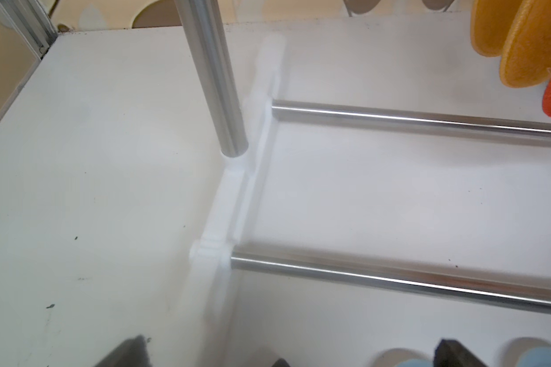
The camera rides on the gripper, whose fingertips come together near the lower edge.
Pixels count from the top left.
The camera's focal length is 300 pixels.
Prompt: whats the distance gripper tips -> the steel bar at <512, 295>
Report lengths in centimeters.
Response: 19.2 cm

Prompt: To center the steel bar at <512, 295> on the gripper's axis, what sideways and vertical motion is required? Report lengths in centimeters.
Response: 15.5 cm to the right, 7.0 cm down

